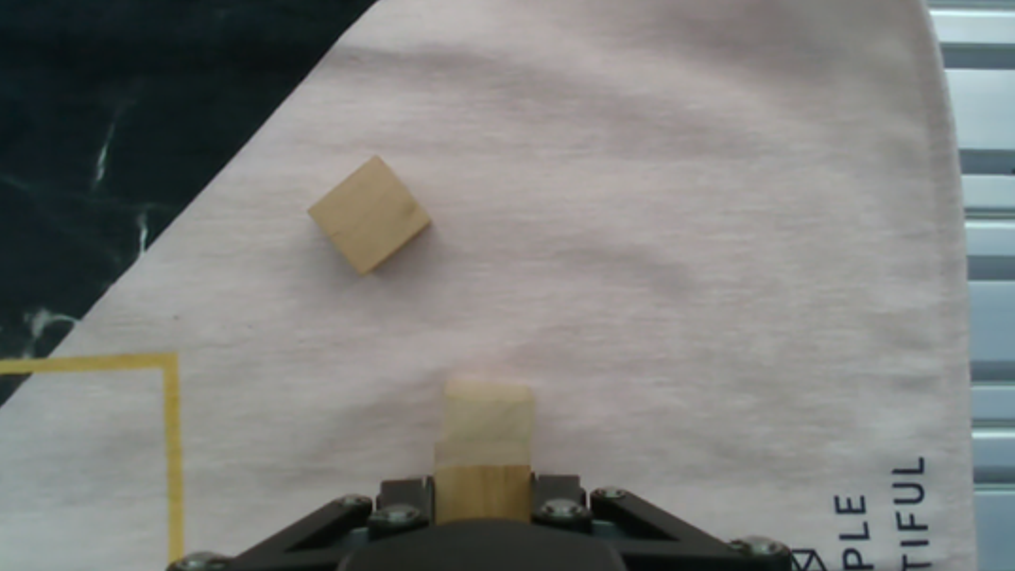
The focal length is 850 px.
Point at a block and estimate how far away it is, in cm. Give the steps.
Location: (369, 216)
Edges: (334, 245), (404, 187)
Apparent span = √((404 − 334)² + (245 − 187)²) = 91 px
Physical span ≈ 3.0 cm
Distance from the camera = focal length × physical span / apparent span = 850 × 3.0 / 91 = 28.0 cm
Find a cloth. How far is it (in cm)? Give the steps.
Location: (643, 93)
Edges: (140, 259), (963, 259)
Apparent span = 963 − 140 = 823 px
Physical span ≈ 29.8 cm
Distance from the camera = focal length × physical span / apparent span = 850 × 29.8 / 823 = 30.8 cm
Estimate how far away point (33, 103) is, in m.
0.307
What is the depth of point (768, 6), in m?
0.314
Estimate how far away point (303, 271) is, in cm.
31.1
